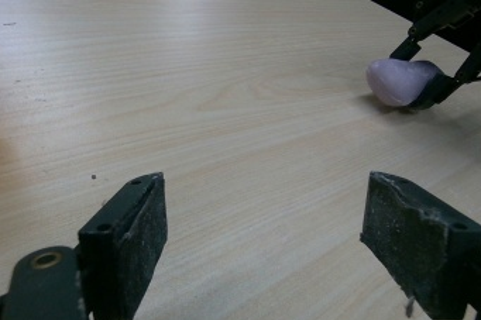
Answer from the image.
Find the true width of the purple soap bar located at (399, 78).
about 2.0 inches
